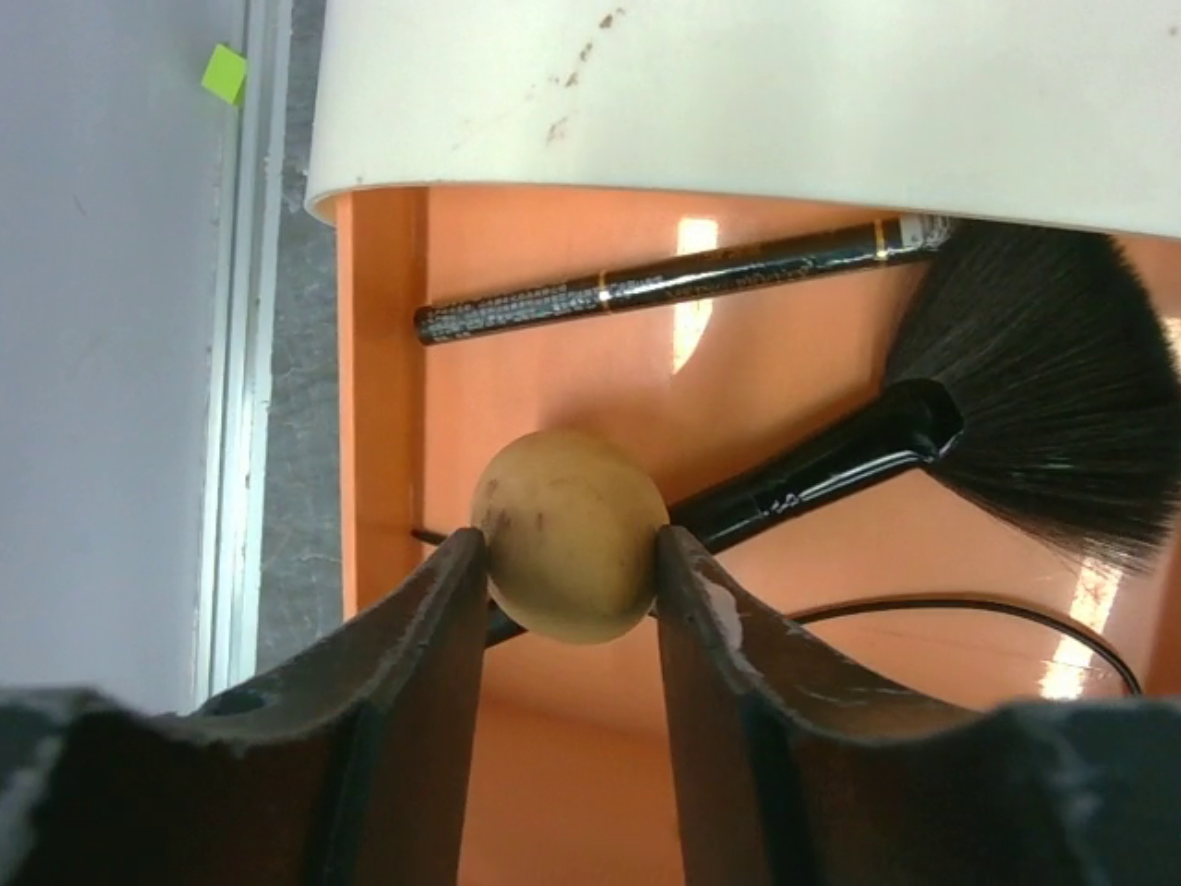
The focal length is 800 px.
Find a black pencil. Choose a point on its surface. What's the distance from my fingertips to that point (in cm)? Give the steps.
Where the fingertips would meet: pixel (568, 545), depth ≈ 14.9 cm
Black pencil: pixel (672, 283), depth ≈ 16.8 cm
Ahead = object depth − fingertip depth = 16.8 − 14.9 = 1.9 cm
Right of the fingertips ≈ 2.2 cm
Down from the fingertips ≈ -5.3 cm
Distance = √(ahead² + right² + down²) = √(1.9² + 2.2² + (-5.3)²) = 6.0 cm
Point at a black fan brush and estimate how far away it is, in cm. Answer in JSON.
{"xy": [1039, 388], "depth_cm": 15.2}
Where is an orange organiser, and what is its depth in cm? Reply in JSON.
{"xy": [560, 370], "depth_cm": 19.0}
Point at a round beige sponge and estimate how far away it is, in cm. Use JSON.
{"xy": [572, 536], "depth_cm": 14.5}
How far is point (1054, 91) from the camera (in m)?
0.090
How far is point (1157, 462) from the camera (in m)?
0.148
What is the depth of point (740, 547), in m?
0.186
